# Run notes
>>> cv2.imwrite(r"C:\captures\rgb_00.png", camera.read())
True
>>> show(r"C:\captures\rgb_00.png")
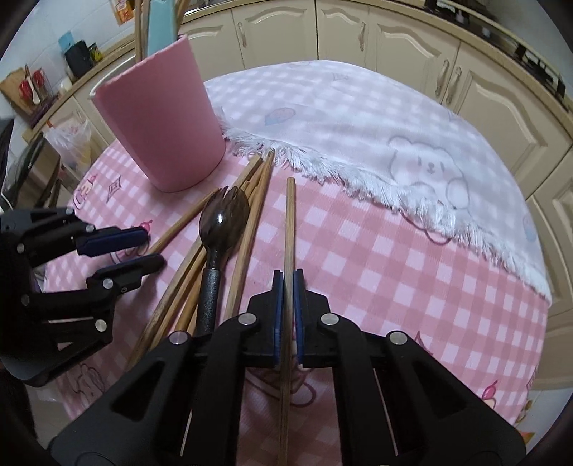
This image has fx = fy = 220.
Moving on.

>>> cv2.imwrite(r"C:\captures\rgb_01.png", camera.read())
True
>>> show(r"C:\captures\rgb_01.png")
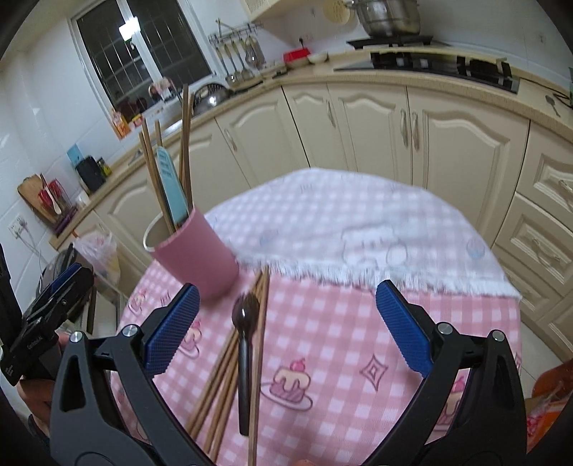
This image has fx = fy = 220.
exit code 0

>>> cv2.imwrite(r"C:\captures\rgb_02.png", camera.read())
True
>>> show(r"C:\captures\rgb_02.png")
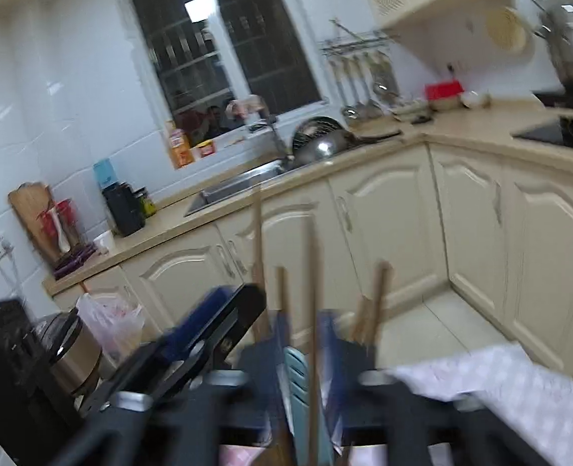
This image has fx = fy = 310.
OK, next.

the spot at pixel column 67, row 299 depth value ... 1.10 metres
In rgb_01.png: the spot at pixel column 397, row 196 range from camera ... 0.28 metres
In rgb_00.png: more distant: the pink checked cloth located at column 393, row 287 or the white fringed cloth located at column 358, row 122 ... the white fringed cloth
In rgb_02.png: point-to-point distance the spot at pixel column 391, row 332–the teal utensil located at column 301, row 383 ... 1.24 metres
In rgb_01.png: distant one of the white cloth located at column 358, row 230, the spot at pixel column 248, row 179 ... the spot at pixel column 248, row 179
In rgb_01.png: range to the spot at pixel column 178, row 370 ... 0.20 metres
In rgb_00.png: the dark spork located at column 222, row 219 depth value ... 0.14 metres
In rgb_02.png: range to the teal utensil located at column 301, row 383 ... 0.18 metres
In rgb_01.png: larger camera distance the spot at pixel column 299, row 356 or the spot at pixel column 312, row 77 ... the spot at pixel column 312, row 77
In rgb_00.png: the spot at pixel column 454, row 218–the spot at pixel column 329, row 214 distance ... 0.09 metres
